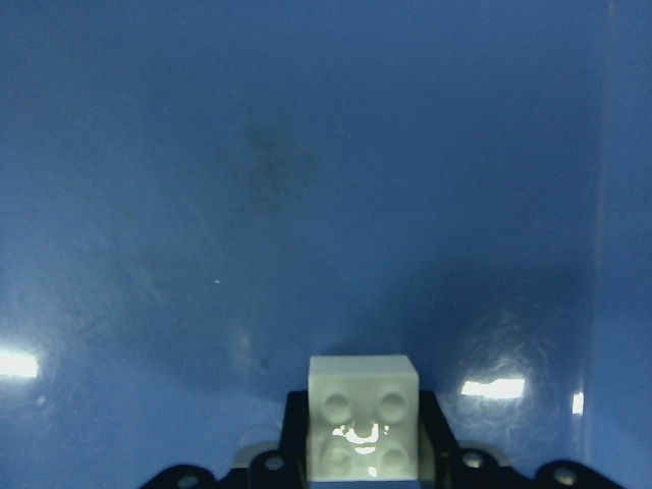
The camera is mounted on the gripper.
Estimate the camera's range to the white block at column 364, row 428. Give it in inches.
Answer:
roughly 5.5 inches
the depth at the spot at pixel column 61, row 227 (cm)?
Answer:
roughly 15.3 centimeters
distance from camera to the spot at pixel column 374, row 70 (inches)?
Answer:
roughly 5.8 inches
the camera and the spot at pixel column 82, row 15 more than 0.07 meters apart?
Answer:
yes
